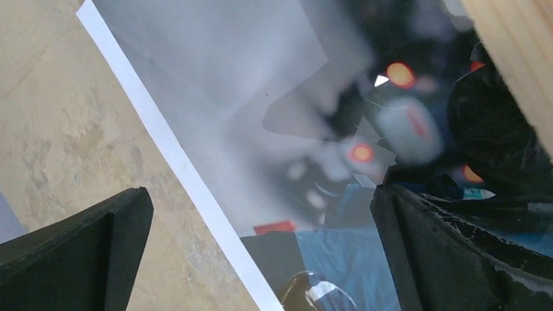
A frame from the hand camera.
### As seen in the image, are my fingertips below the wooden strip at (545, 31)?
yes

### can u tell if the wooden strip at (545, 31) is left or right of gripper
right

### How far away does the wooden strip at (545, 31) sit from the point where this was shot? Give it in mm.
96 mm

